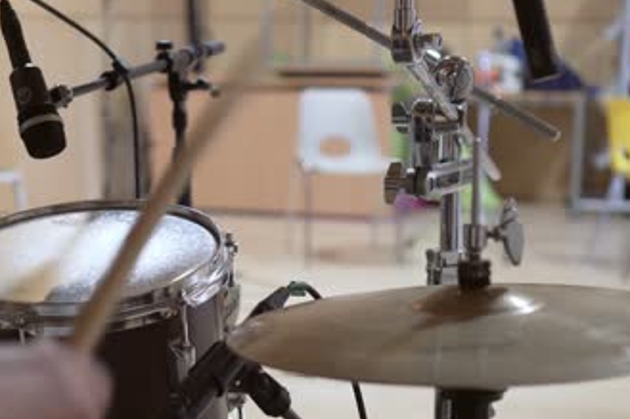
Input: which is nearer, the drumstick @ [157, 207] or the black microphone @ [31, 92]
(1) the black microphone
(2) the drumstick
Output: (2)
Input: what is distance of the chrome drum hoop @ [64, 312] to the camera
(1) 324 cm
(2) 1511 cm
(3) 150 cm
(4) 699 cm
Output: (3)
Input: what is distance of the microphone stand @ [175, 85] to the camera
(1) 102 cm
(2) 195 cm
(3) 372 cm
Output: (2)
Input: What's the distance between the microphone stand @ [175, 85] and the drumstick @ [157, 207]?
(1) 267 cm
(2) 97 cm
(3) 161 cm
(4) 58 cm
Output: (2)
